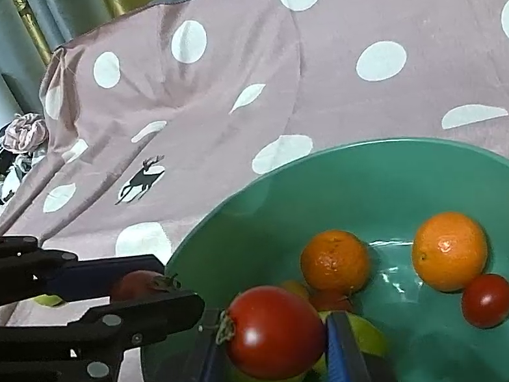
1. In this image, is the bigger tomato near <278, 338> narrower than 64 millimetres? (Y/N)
Y.
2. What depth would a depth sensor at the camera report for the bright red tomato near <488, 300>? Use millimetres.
About 187 millimetres.
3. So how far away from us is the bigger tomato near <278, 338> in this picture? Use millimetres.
About 104 millimetres.
